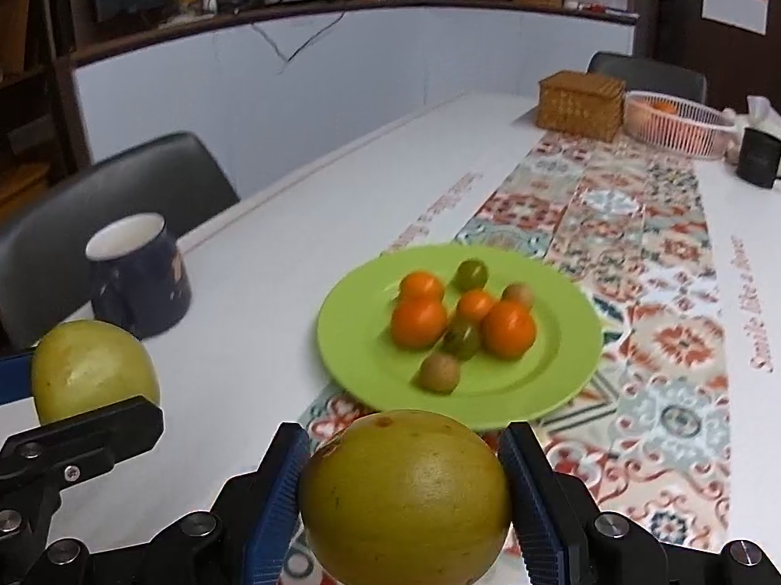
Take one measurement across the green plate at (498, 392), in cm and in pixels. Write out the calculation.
Real span ≈ 21.5 cm
Edge pixels: (322, 305), (598, 362)
Span in the image = √((598 − 322)² + (362 − 305)²) = 282 px
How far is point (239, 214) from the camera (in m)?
0.571
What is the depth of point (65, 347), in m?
0.123
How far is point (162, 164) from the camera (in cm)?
55.5
